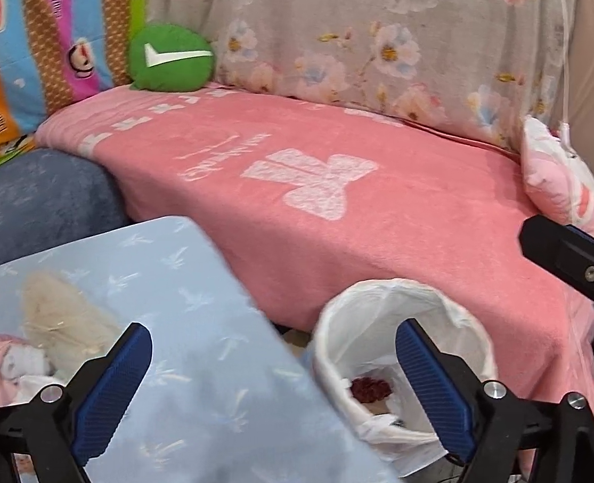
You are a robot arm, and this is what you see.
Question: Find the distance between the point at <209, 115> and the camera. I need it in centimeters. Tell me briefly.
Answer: 88 centimetres.

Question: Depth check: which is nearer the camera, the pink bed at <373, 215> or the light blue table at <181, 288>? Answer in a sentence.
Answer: I'd say the light blue table.

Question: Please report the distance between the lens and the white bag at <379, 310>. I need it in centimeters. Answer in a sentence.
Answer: It's about 49 centimetres away.

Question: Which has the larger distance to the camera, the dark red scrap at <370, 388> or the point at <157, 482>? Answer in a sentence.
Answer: That would be the dark red scrap at <370, 388>.

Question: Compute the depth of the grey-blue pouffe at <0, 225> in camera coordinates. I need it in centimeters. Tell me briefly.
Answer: About 50 centimetres from the camera.

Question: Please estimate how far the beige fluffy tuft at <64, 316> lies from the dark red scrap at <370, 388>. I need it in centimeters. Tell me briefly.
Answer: About 51 centimetres, straight-line.

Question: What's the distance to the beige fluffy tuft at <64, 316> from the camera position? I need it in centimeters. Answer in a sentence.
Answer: It's 30 centimetres away.

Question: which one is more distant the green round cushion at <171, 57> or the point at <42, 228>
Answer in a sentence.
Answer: The green round cushion at <171, 57> is deeper.

